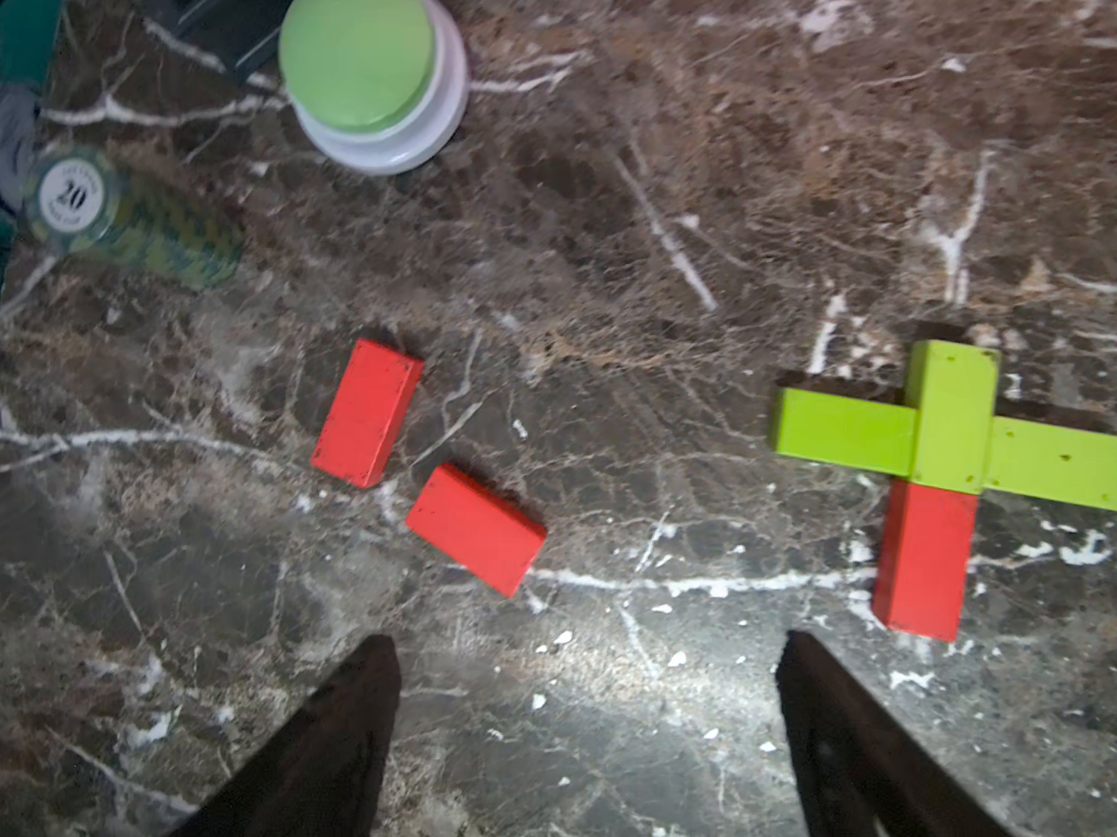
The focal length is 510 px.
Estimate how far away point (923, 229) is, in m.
0.241
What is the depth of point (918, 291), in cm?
24.0
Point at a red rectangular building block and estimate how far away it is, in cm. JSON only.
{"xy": [930, 515], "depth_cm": 22.3}
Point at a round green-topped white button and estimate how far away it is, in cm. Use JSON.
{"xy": [357, 43], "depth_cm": 22.7}
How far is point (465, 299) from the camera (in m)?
0.254
